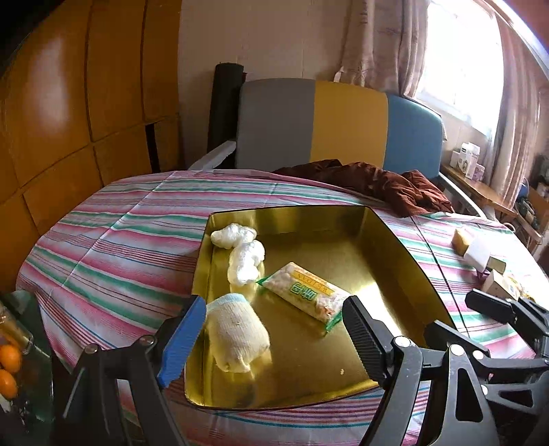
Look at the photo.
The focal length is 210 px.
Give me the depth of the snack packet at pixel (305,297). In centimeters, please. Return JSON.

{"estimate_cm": 23.0}

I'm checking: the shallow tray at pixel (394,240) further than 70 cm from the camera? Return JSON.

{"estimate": false}

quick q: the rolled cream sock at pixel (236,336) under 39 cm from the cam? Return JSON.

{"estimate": true}

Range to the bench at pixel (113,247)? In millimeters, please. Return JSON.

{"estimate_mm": 323}

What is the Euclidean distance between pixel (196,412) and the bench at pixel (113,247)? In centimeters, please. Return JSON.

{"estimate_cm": 33.3}

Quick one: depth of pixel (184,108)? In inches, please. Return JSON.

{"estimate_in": 44.6}

